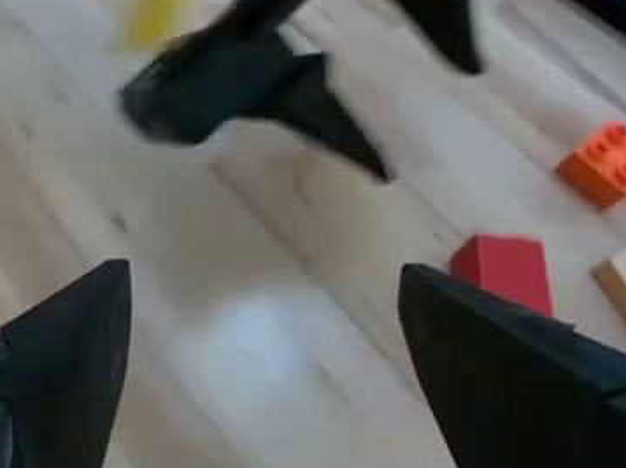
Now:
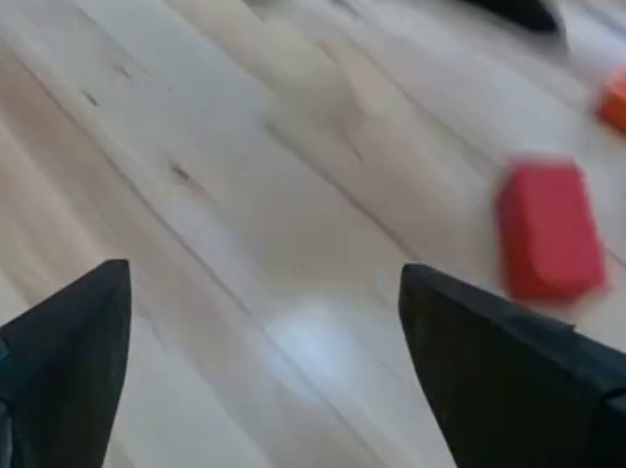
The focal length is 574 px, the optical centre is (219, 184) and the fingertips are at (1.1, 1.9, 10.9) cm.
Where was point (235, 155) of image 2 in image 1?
[176, 200]
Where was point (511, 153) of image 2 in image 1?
[466, 209]
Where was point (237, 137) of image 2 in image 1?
[180, 179]
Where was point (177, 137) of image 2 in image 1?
[116, 179]
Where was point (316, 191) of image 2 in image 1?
[258, 245]
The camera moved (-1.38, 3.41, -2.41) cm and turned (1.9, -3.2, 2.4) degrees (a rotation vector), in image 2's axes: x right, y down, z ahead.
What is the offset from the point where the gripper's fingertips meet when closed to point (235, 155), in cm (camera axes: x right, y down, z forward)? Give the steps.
Same point in image 1: (176, 200)
Lens distortion: small
Without the rotation = (176, 200) rotated by (-1.9, 3.2, -2.4) degrees = (209, 220)
Parallax in y = 220 - 155 = 65 px
Pixels from centre = 220 - 184 = 36 px
Depth = (focal length * move down - pixels from centre * move ahead) / parallax = (574 * 3.41 - 36 * (-2.41)) / 65 = (1957.34 - (-86.76)) / 65 = 2044.1 / 65 = 31.4 cm
Right of the camera = (x - centre x) * depth / focal length = (235 - 219) * 31.4 / 574 = 0.9 cm
Down from the camera = (y - centre y) * depth / focal length = (155 - 184) * 31.4 / 574 = -1.6 cm
Offset = (right, down, depth) - fingertips = (0.9, -1.6, 31.4) - (1.1, 1.9, 10.9) = (-0.2, -3.5, 20.5) cm
Would the fingertips close on that exact spot? no
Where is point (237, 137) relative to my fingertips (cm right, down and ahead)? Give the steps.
Same point in image 1: (180, 179)
Lens distortion: small
Without the rotation = (180, 179) rotated by (-1.9, 3.2, -2.4) degrees = (212, 199)
Parallax in y = 199 - 137 = 62 px
Pixels from centre = 199 - 184 = 15 px
Depth = (focal length * move down - pixels from centre * move ahead) / parallax = (574 * 3.41 - 15 * (-2.41)) / 62 = (1957.34 - (-36.15)) / 62 = 1993.49 / 62 = 32.2 cm
Right of the camera = (x - centre x) * depth / focal length = (237 - 219) * 32.2 / 574 = 1.0 cm
Down from the camera = (y - centre y) * depth / focal length = (137 - 184) * 32.2 / 574 = -2.6 cm
Offset = (right, down, depth) - fingertips = (1.0, -2.6, 32.2) - (1.1, 1.9, 10.9) = (-0.1, -4.5, 21.3) cm
Would the fingertips close on that exact spot? no
